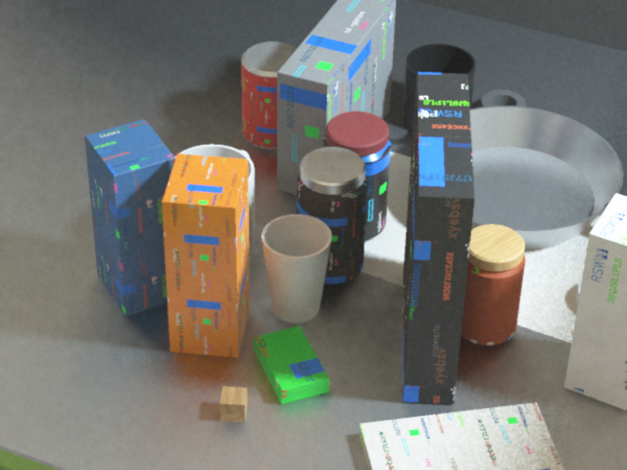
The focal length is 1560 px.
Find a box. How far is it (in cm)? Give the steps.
Position in the image: (437, 237)
Endpoints: (427, 403), (449, 74)
Size in the image = sqrt((449 - 427)^2 + (403 - 74)^2) = 330 px
Actual size ≈ 32.3 cm
Depth = focal length * actual size / size in the image = 1560 * 32.3 / 330 = 152.7 cm
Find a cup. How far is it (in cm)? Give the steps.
Position in the image: (296, 273)
Endpoints: (296, 214), (296, 322)
Size in the image = 322 - 214 = 108 px
Actual size ≈ 11.2 cm
Depth = focal length * actual size / size in the image = 1560 * 11.2 / 108 = 161.8 cm
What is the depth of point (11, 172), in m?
1.816
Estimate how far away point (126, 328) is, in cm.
161.0
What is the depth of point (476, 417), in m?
1.495
